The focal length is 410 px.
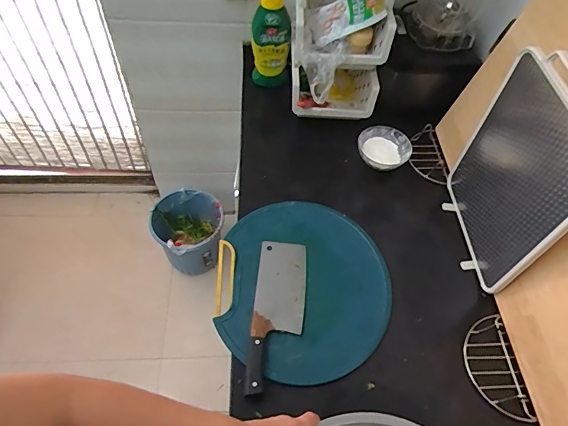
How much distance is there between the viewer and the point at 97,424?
0.362 meters

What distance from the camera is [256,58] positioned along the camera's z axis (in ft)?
3.468

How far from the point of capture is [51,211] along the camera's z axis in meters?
1.645

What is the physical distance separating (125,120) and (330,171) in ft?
2.915

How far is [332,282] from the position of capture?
777 mm

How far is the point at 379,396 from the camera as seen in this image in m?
0.682

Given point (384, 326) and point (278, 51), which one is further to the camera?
point (278, 51)

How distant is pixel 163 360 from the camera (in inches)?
56.01

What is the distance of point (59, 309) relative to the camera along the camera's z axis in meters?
1.479

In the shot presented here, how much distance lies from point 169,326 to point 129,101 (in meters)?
0.825

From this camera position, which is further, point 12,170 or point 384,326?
point 12,170

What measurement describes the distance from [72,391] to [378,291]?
551mm

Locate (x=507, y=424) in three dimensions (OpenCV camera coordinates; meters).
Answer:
(0.358, 0.339, 0.656)

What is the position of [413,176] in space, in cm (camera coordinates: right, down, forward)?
(33.2, -9.4, 105.6)

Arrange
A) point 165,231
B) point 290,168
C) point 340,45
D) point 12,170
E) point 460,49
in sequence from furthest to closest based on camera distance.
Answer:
point 12,170, point 165,231, point 290,168, point 460,49, point 340,45

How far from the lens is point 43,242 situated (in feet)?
5.133

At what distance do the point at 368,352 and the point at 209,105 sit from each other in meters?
0.942

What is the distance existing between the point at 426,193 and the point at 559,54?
489 millimetres

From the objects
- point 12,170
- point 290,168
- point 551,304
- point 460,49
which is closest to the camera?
point 551,304

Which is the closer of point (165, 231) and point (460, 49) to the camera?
point (460, 49)

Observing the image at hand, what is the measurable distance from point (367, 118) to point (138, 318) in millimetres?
1104

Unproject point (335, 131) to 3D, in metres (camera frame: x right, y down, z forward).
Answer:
(0.130, -0.208, 1.043)

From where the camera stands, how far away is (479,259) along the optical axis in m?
0.826
